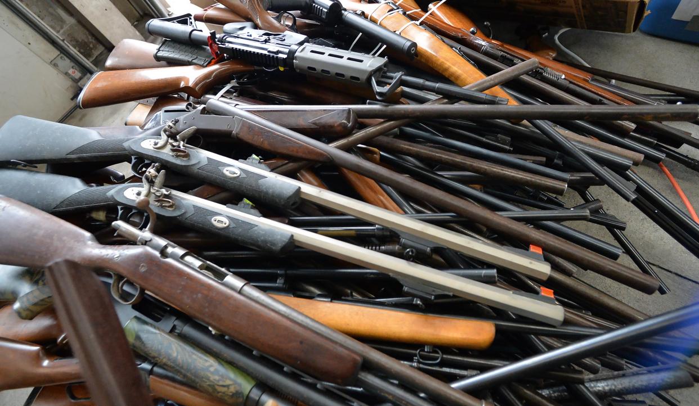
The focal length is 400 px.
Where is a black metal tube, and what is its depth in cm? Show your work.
Pixel: (354, 274)
Edge pixels: (228, 270), (496, 274)
Size in pixels = sqrt((496 - 228)**2 + (274 - 270)**2) = 268 px
True size ~ 44.7 cm
Distance from the camera = focal length * true size / size in pixels = 400 * 44.7 / 268 = 66.7 cm
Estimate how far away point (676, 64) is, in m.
1.143
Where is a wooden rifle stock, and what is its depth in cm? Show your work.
Pixel: (156, 83)
Edge pixels: (80, 93), (254, 68)
Size in pixels = sqrt((254 - 80)**2 + (93 - 68)**2) = 176 px
True size ~ 42.1 cm
Distance from the camera = focal length * true size / size in pixels = 400 * 42.1 / 176 = 95.7 cm
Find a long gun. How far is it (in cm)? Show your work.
Pixel: (277, 52)
Edge pixels: (147, 22), (399, 79)
Size in pixels = sqrt((399 - 147)**2 + (79 - 22)**2) = 258 px
True size ~ 56.4 cm
Distance from the camera = focal length * true size / size in pixels = 400 * 56.4 / 258 = 87.4 cm
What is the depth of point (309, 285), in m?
0.707
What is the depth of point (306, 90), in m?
0.923
